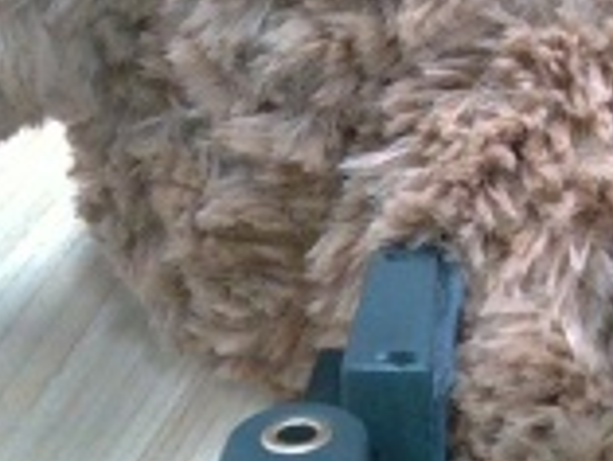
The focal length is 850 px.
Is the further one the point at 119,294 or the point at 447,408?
the point at 119,294

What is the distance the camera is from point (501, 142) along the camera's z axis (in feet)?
0.328

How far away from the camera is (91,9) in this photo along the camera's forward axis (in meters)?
0.133

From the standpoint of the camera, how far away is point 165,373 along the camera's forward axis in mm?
167

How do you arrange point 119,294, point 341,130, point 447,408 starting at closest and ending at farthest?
1. point 447,408
2. point 341,130
3. point 119,294

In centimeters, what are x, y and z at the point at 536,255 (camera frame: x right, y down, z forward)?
(2.6, 0.3, 9.4)

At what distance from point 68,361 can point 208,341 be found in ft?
0.107

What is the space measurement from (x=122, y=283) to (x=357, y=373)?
108mm

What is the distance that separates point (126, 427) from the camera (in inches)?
6.28

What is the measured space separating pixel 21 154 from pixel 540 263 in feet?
0.464

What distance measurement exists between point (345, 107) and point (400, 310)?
0.037m

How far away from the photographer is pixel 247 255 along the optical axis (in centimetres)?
13.5

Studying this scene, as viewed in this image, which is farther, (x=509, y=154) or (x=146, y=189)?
(x=146, y=189)

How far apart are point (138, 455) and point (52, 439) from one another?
15 millimetres

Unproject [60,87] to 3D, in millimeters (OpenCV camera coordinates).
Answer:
(-35, -21, 140)

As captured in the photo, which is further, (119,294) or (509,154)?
(119,294)

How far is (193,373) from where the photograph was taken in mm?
166

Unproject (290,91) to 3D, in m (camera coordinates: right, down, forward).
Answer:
(-0.001, -0.018, 0.118)

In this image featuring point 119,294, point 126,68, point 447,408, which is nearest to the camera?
point 447,408

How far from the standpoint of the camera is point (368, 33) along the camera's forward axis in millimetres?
111

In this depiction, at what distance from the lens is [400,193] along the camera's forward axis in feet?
0.338

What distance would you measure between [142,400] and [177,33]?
0.232 ft

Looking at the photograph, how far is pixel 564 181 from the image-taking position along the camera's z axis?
9.6 centimetres
